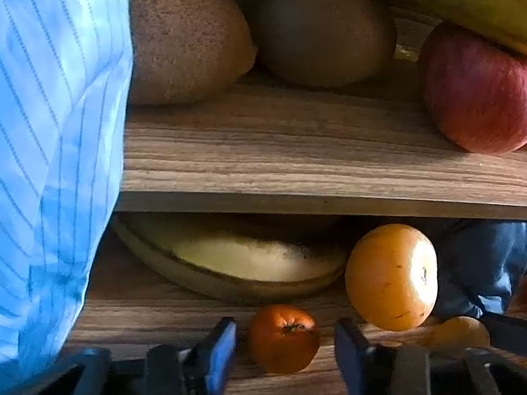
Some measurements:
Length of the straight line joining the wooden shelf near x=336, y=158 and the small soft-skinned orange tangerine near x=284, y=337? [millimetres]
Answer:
Roughly 71 millimetres in a straight line.
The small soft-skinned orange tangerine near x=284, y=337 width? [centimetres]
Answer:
The small soft-skinned orange tangerine near x=284, y=337: about 2.9 centimetres.
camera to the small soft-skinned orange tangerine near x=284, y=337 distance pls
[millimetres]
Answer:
Roughly 149 millimetres.
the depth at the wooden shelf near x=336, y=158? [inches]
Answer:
Somewhere near 5.7 inches.
